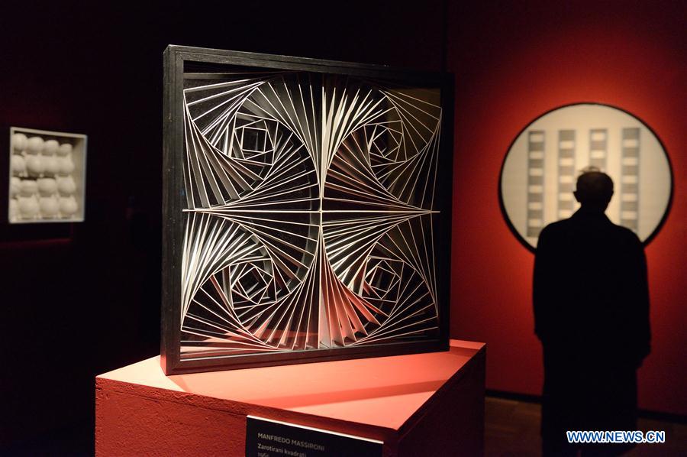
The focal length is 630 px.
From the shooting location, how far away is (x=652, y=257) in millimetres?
3549

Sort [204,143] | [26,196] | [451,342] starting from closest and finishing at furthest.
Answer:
[204,143] < [451,342] < [26,196]

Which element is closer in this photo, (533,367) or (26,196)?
(26,196)

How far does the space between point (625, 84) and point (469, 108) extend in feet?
2.99

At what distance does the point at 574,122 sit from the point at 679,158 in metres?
0.60

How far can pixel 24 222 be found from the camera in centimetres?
319

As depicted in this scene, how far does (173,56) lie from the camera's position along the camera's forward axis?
4.61ft

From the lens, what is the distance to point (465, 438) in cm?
160

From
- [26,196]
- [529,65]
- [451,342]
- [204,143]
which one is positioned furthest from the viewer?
[529,65]

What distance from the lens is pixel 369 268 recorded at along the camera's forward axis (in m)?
1.68

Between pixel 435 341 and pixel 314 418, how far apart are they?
0.61 meters

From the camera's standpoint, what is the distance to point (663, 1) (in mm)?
3467

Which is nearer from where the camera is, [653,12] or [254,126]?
[254,126]

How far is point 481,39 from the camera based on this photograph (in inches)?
154

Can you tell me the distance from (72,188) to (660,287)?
333 cm

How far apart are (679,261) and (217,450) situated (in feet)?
10.1

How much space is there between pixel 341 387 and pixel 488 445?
2.15 metres

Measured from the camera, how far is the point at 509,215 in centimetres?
386

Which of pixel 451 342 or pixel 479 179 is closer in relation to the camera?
pixel 451 342

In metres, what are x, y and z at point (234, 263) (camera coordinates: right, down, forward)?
(-0.26, 0.08, 1.52)

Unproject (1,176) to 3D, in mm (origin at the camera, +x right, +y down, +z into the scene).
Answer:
(-1695, -255, 3102)

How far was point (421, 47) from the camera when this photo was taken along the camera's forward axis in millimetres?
4098

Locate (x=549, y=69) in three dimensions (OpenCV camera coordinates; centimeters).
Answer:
(124, -95, 375)
